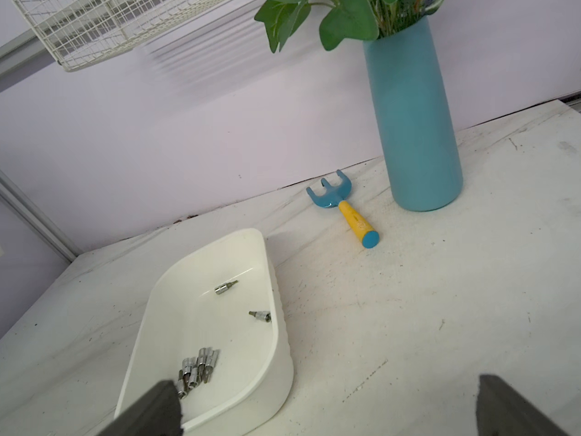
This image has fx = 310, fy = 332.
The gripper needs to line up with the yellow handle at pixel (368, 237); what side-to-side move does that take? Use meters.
Roughly 0.054 meters right.
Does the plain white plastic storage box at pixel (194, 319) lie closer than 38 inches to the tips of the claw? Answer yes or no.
Yes.
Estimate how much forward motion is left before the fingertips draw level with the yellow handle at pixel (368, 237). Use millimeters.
Still 291 millimeters.
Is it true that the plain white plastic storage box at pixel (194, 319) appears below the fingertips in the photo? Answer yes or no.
No.
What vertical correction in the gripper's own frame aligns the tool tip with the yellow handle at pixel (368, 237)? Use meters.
Move the gripper 0.114 meters down.
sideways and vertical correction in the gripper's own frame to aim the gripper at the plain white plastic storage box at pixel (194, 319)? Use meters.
Move 0.188 meters left and 0.227 meters down.
